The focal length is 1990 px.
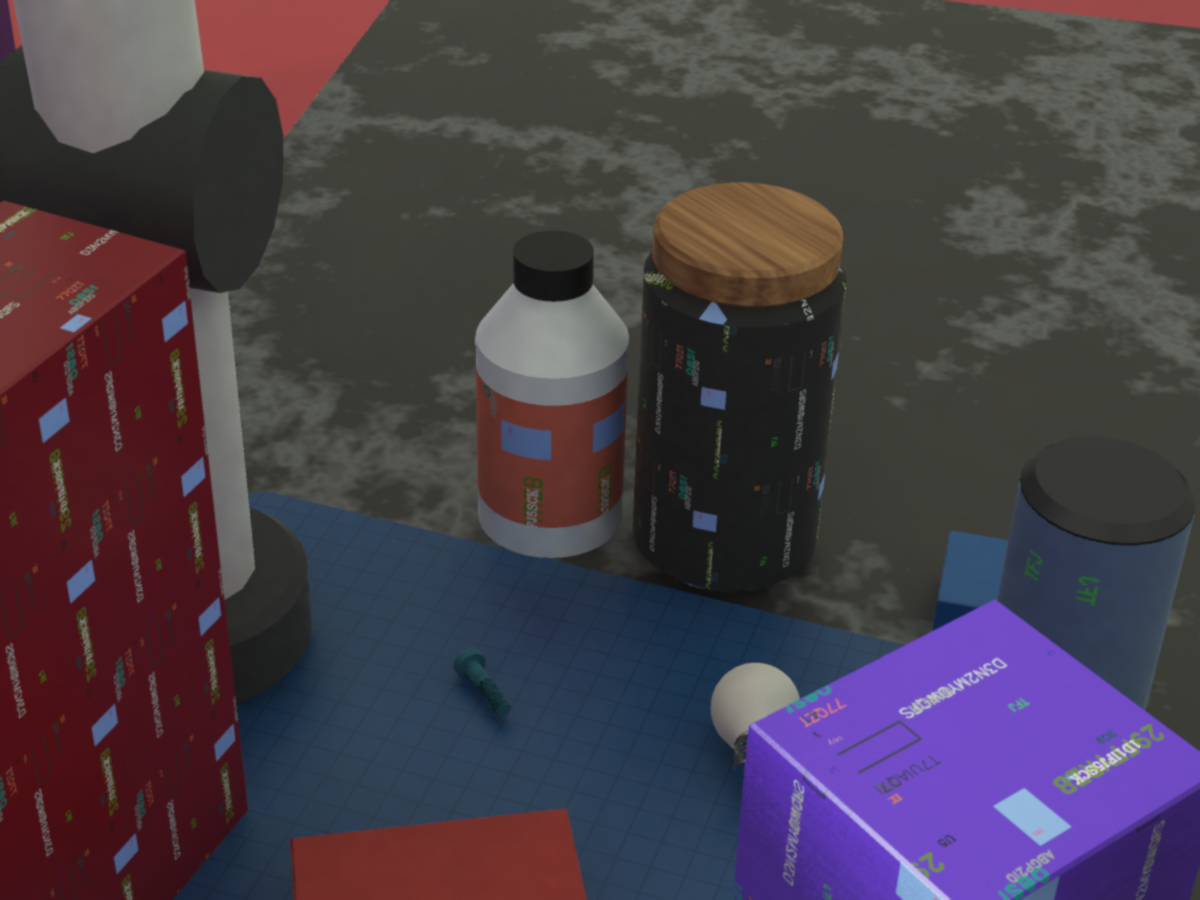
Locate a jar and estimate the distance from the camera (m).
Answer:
(736,384), 0.705 m

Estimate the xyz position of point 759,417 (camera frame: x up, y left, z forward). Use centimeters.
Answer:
(1.2, -5.7, 71.3)

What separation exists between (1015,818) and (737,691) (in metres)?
0.287

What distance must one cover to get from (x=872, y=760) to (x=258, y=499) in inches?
17.62

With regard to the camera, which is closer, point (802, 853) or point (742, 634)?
point (802, 853)

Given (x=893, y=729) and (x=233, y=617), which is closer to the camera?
(x=893, y=729)

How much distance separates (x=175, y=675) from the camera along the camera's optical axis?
1.964 ft

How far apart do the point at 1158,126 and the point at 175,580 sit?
0.716m

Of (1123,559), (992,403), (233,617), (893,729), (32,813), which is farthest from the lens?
(992,403)

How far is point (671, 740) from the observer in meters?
0.701

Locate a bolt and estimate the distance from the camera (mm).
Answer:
(475, 672), 715 mm

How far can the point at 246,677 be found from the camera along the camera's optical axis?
2.302ft

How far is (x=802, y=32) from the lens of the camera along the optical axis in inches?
47.20

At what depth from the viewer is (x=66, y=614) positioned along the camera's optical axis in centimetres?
53.6

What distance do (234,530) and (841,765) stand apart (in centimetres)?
33.8

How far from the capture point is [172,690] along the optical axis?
1.966ft

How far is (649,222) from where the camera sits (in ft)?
3.295

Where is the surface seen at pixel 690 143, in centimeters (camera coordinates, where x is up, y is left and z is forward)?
(16.6, -4.9, 107.6)

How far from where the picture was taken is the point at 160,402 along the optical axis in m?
0.550
